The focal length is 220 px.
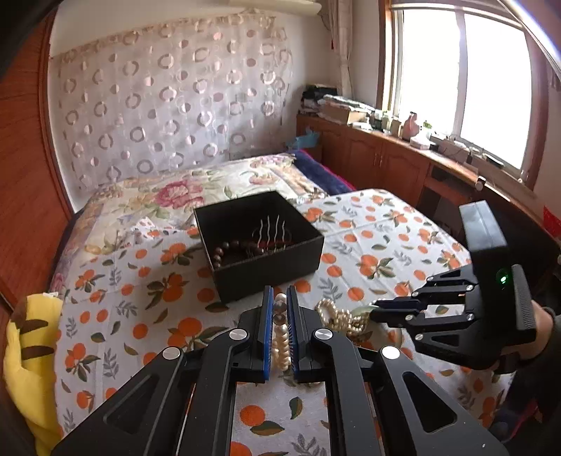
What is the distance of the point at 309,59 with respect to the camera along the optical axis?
169.7 centimetres

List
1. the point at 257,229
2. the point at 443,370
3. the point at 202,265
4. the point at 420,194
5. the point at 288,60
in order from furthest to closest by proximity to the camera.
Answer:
the point at 288,60 > the point at 420,194 > the point at 257,229 > the point at 202,265 > the point at 443,370

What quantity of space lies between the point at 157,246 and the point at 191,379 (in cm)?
29.1

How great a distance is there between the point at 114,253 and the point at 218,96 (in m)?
1.897

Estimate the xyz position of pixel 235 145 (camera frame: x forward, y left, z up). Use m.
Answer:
(1.979, 0.446, 0.932)

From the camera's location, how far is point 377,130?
1506 millimetres

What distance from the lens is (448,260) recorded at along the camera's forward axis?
0.290 m

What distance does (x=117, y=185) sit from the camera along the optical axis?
3.392ft

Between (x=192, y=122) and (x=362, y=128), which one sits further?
(x=192, y=122)

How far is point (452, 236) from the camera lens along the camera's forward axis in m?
1.274

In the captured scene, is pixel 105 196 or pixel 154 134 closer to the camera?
pixel 105 196

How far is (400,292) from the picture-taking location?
9.62 inches

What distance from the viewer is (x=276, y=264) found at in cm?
22.7

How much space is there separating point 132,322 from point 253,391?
0.523ft

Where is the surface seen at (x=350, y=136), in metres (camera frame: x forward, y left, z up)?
(1.551, -0.570, 0.825)

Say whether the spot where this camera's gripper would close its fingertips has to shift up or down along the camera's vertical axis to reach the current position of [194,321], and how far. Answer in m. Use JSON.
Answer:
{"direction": "down", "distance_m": 0.055}

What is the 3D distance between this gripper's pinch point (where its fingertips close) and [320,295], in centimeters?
12.8

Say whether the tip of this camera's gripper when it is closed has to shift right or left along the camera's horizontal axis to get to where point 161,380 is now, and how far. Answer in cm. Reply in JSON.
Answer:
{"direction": "left", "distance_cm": 3.8}

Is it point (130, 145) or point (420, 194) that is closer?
point (420, 194)

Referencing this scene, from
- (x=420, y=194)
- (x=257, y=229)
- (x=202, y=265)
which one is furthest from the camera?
(x=420, y=194)

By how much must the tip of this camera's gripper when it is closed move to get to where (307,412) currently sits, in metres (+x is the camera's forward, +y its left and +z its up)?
(0.010, -0.024, -0.115)

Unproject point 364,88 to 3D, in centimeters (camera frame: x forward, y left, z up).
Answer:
(161.5, -82.5, 145.9)

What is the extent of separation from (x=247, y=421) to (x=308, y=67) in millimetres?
2583

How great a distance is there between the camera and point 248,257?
28.6 centimetres

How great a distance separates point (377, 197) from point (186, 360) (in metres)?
0.477

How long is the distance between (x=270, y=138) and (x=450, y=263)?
2117 millimetres

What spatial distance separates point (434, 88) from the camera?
43.14 inches
